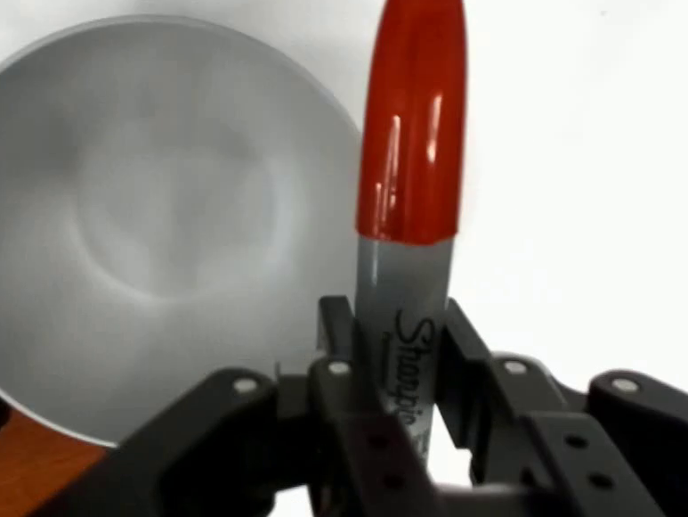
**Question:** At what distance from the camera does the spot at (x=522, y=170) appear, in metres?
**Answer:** 0.321 m

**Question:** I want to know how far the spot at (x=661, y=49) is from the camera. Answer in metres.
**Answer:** 0.308 m

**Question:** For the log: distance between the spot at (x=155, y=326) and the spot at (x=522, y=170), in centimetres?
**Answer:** 18.8 cm

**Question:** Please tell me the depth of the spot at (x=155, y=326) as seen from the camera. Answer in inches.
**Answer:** 11.7 in

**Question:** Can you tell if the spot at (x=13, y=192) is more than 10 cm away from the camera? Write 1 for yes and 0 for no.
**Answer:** 1

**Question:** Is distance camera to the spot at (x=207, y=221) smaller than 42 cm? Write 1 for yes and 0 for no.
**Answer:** 1

